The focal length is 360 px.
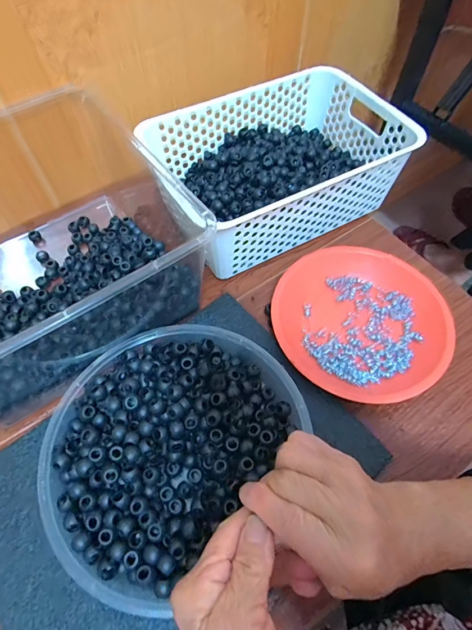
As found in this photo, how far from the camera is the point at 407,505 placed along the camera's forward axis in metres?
0.24

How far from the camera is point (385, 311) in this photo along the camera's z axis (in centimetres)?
43.5

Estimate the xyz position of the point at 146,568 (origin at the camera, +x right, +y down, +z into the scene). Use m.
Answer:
(-0.070, 0.198, 0.285)

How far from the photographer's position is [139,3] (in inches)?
16.49

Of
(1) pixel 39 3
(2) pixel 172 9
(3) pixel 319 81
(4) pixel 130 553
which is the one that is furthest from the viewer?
(3) pixel 319 81

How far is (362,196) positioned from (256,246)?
6.17 inches

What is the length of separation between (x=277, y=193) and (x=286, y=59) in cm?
30.0

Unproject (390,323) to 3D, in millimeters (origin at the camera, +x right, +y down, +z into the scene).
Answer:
(182, 10, 429)

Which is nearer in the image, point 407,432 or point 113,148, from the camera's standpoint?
point 407,432

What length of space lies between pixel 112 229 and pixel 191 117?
0.18 meters

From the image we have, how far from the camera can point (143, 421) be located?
0.33 m

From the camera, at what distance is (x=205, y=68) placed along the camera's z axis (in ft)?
1.70

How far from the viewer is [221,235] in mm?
384

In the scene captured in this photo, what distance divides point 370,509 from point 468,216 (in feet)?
3.65

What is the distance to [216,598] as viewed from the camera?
0.19 m

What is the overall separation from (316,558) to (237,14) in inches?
24.31

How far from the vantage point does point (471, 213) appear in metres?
1.05

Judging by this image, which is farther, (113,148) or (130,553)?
(113,148)

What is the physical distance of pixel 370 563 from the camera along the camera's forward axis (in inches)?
7.68

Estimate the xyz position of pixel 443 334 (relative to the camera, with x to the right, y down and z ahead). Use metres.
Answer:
(0.228, 0.022, 0.401)

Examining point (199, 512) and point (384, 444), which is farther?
point (384, 444)

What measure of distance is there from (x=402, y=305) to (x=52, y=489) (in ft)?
1.35

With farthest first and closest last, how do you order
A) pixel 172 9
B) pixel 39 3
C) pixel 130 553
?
pixel 172 9
pixel 39 3
pixel 130 553
